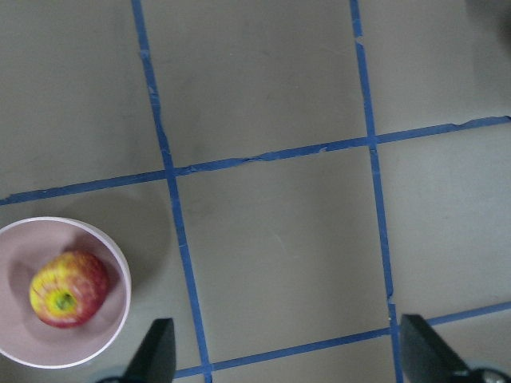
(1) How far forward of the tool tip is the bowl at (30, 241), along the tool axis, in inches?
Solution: 9.3
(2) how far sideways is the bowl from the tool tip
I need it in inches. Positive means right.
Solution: -10.1
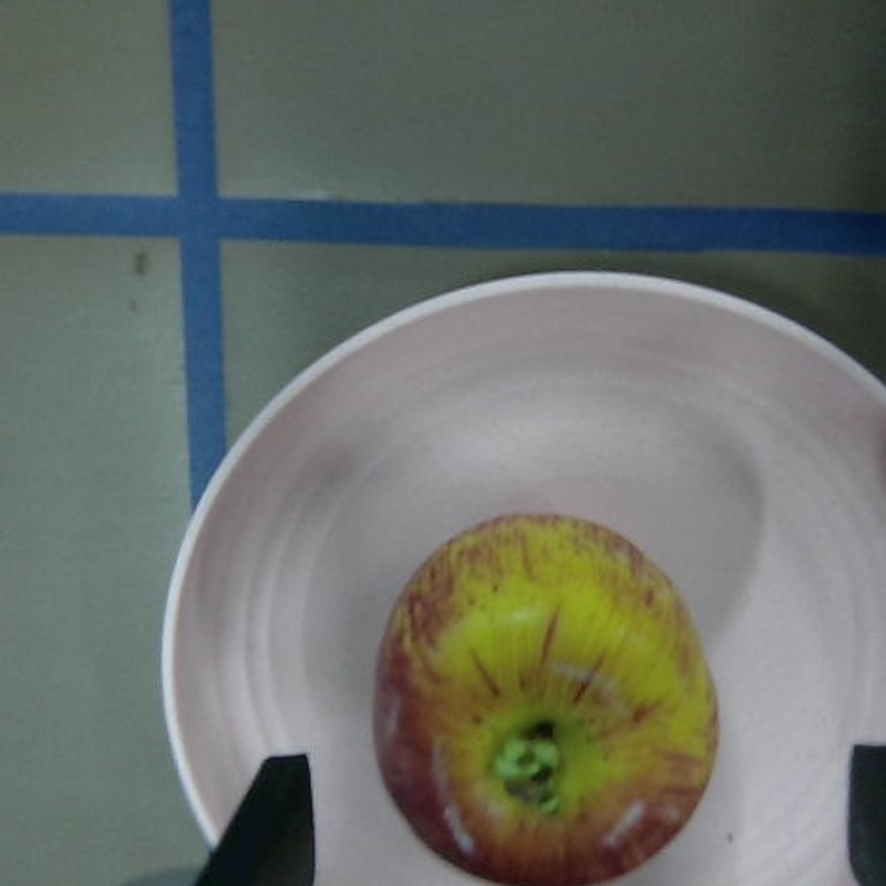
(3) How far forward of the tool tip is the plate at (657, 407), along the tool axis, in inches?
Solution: 2.3
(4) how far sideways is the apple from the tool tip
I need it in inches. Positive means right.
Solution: -0.2
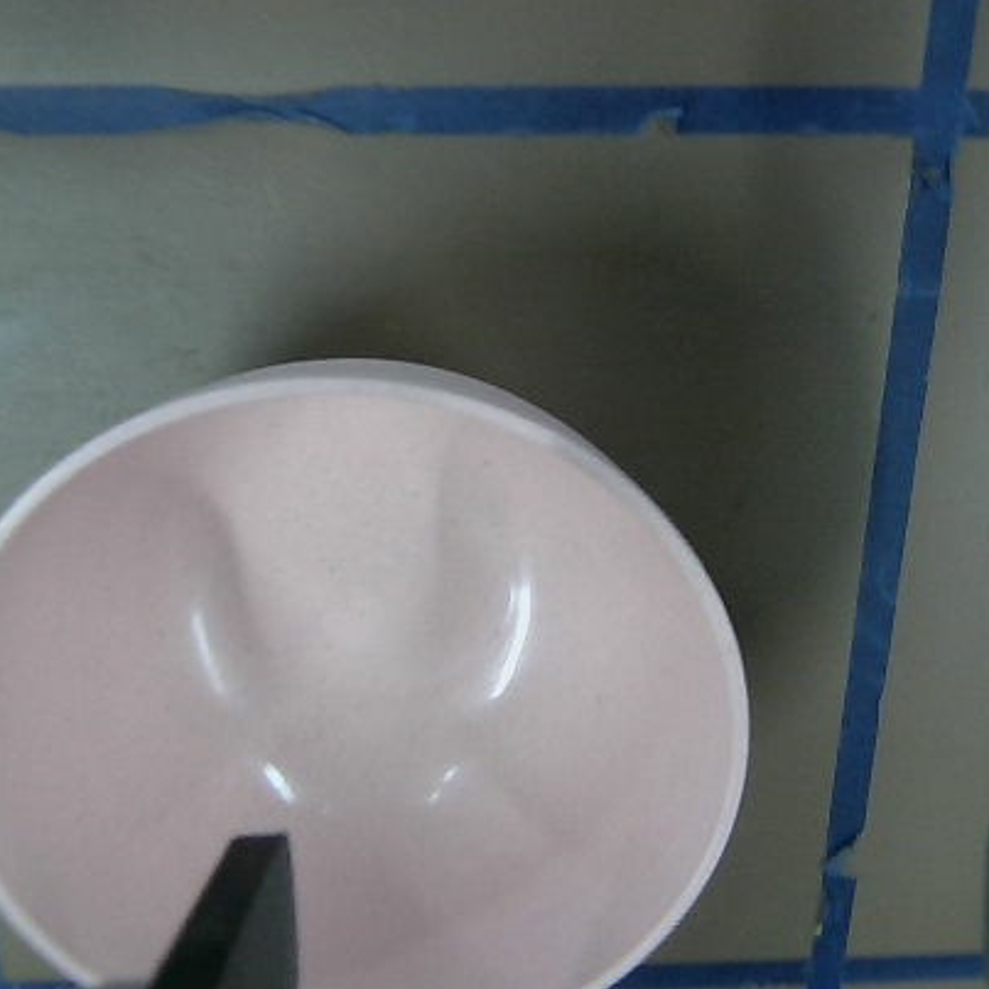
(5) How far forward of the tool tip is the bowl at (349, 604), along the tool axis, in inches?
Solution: 4.4
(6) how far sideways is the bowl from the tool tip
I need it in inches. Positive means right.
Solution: -2.4
